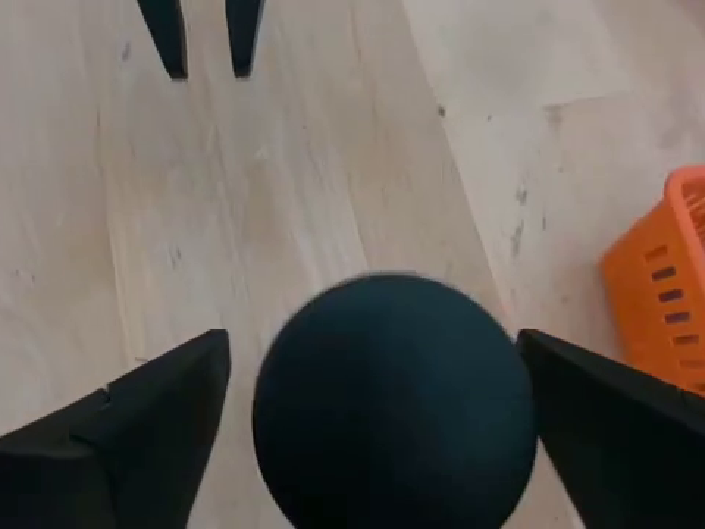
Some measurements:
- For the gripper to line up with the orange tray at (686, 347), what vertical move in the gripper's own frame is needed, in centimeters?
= 2.0 down
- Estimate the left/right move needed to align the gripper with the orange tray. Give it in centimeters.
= 10.3 right
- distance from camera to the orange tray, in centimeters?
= 14.7
